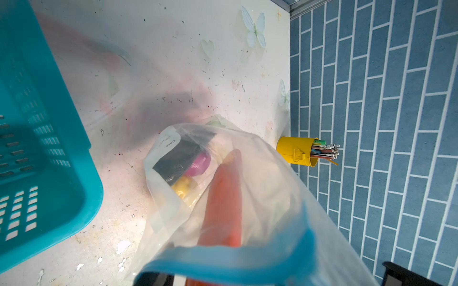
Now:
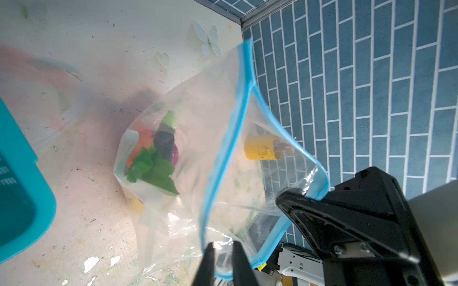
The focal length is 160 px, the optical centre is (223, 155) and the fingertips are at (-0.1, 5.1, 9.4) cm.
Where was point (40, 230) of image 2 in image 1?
[87, 218]
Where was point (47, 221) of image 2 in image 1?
[94, 209]
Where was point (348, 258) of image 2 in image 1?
out of view
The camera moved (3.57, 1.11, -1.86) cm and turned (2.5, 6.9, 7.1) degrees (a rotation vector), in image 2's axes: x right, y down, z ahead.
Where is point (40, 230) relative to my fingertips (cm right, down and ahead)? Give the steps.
Match in image 1: (87, 218)
Lens distortion: small
Without the rotation = (87, 218) rotated by (-2.5, -6.9, -7.1) degrees = (57, 255)
Disparity in y = 255 − 230 = 25 px
Pixels from centre = 255 − 155 = 100 px
Depth = (focal length × move down − pixels from centre × move ahead) / disparity = (160 × 1.11 − 100 × (-1.86)) / 25 = (177.6 − (-186)) / 25 = 363.6 / 25 = 14.5 cm
Right of the camera ≈ -16.6 cm
Down from the camera ≈ 6.3 cm
From the fingertips = (right, down, depth) − fingertips = (-16.6, 6.3, 14.5) − (-0.1, 5.1, 9.4) = (-16.5, 1.2, 5.1) cm
Would the fingertips close on that exact spot? no
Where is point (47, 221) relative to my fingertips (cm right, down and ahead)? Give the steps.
Match in image 1: (94, 209)
Lens distortion: small
Without the rotation = (94, 209) rotated by (-2.5, -6.9, -7.1) degrees = (65, 243)
Disparity in y = 243 − 221 = 22 px
Pixels from centre = 243 − 155 = 88 px
Depth = (focal length × move down − pixels from centre × move ahead) / disparity = (160 × 1.11 − 88 × (-1.86)) / 22 = (177.6 − (-163.68)) / 22 = 341.28 / 22 = 15.5 cm
Right of the camera ≈ -17.0 cm
Down from the camera ≈ 5.8 cm
From the fingertips = (right, down, depth) − fingertips = (-17.0, 5.8, 15.5) − (-0.1, 5.1, 9.4) = (-16.9, 0.7, 6.1) cm
Would the fingertips close on that exact spot? no
